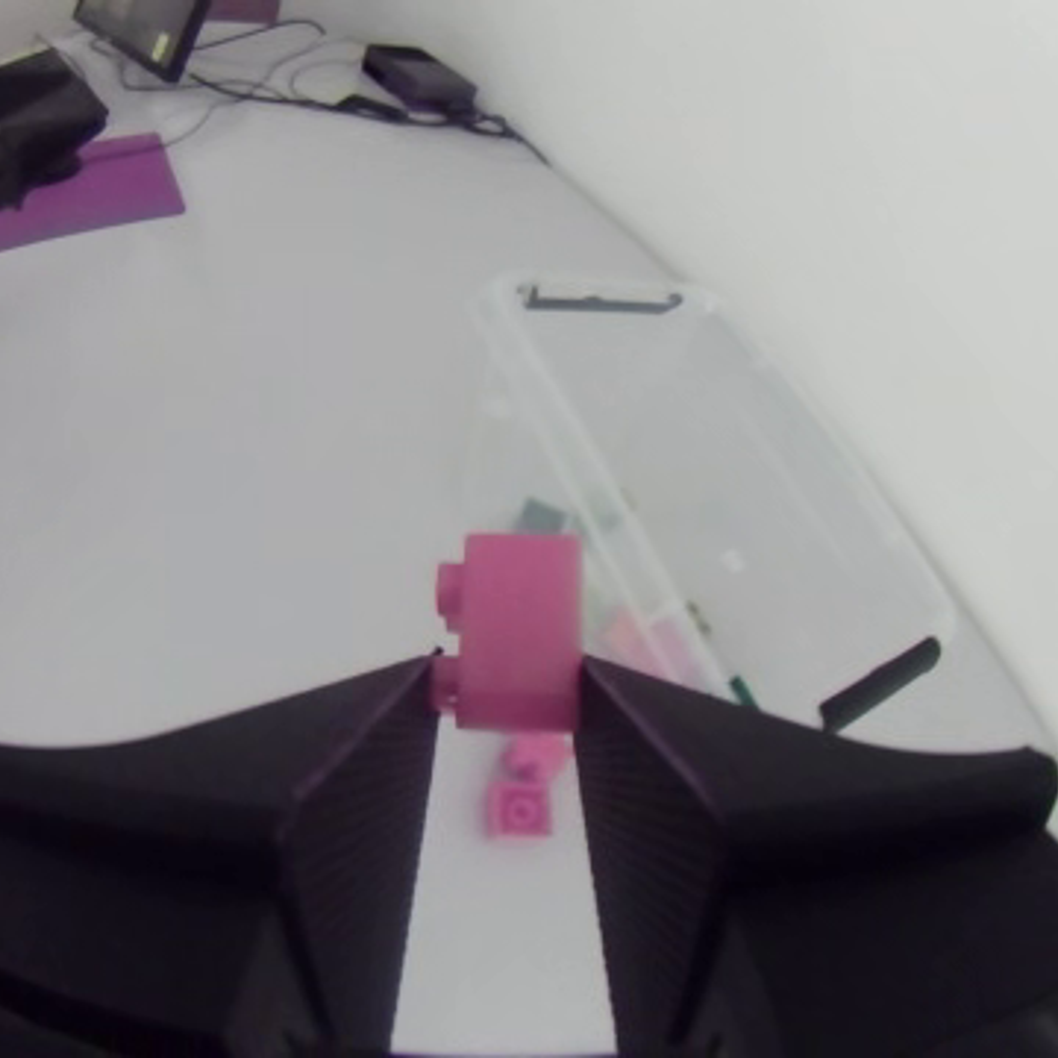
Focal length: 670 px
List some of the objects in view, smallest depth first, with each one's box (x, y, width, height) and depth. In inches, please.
1. clear plastic container: [464, 279, 494, 444]; 21.1 in
2. black power adapter: [361, 44, 115, 74]; 36.7 in

